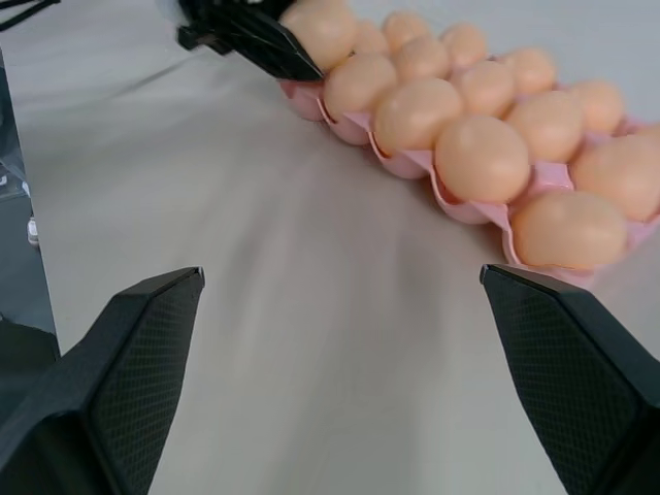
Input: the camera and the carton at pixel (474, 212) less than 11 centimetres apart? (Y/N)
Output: N.
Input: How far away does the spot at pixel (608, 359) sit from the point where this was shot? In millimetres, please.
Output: About 61 millimetres.
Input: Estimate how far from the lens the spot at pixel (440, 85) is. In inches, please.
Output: Around 8.2 inches.
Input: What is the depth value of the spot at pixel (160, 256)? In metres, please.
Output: About 0.212 metres from the camera.
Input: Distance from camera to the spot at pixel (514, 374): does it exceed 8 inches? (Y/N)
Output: N.
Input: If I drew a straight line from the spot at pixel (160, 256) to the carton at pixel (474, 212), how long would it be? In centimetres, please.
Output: That's roughly 15.9 centimetres.
